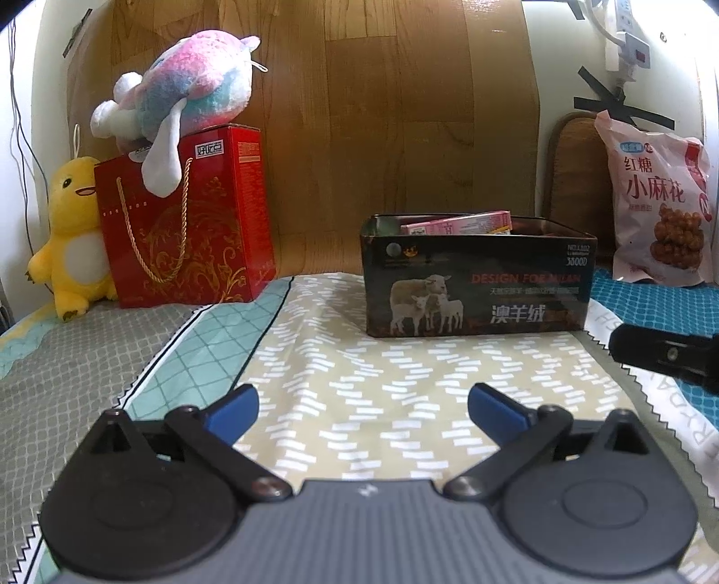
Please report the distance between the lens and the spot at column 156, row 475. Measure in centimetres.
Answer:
Estimated at 5 centimetres.
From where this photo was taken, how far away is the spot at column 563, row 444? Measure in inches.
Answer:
It's roughly 3 inches from the lens.
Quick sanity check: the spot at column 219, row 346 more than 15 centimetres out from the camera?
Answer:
Yep
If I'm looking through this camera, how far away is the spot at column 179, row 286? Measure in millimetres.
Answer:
The spot at column 179, row 286 sits about 359 millimetres away.
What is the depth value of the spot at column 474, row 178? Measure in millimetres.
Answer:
I'd estimate 388 millimetres.
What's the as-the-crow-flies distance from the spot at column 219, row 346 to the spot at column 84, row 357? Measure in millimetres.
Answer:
About 160 millimetres.
